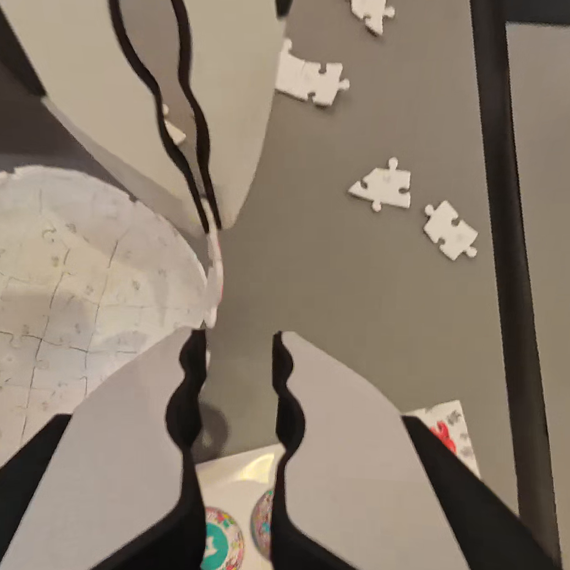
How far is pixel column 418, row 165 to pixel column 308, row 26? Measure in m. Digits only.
0.116
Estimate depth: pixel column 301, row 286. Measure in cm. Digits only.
27.8
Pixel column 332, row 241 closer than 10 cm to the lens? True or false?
False
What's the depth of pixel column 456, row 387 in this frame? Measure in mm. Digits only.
277
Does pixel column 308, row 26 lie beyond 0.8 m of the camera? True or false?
False
